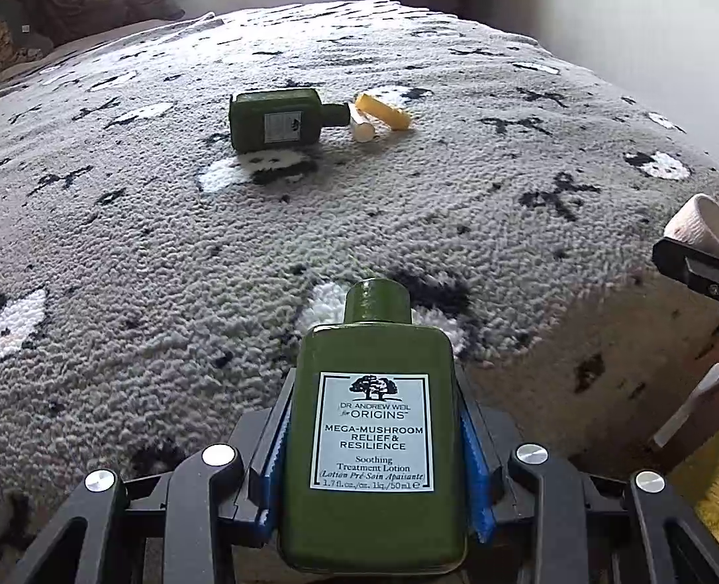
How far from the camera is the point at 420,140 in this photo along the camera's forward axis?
0.347 metres

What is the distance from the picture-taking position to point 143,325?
0.198 m

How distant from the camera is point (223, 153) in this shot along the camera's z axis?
0.333 m

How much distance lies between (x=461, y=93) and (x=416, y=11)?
0.761 metres

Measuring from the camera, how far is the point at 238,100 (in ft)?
0.982

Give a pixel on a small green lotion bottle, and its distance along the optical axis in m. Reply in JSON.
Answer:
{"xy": [374, 445], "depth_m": 0.085}

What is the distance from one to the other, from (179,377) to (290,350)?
0.184 ft

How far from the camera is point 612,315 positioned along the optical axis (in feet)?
0.732

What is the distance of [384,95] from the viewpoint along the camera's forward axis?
16.92 inches

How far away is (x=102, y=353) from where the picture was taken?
0.606 ft

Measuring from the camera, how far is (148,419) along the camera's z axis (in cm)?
16.6

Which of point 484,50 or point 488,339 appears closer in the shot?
point 488,339

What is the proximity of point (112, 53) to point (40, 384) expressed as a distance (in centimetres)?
95.5

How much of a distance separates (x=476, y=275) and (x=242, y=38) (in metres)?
0.740

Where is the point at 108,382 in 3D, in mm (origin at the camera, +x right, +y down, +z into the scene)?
(-128, 47, 175)

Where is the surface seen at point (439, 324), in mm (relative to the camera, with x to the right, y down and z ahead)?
(41, 17, 205)

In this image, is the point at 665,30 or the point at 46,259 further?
the point at 665,30

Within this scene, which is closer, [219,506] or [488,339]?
[219,506]
